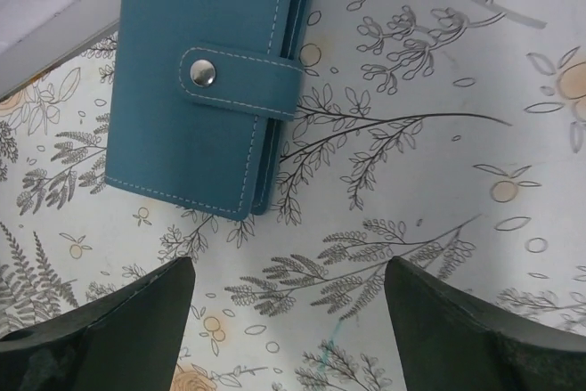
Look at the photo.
The left/right gap between the gripper fingers and the floral cloth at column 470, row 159 measures 7cm to the right.
The remaining forward travel before the fingers are even with the blue card holder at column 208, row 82 is 5cm.
Relative to the end effector, the blue card holder falls on the left.
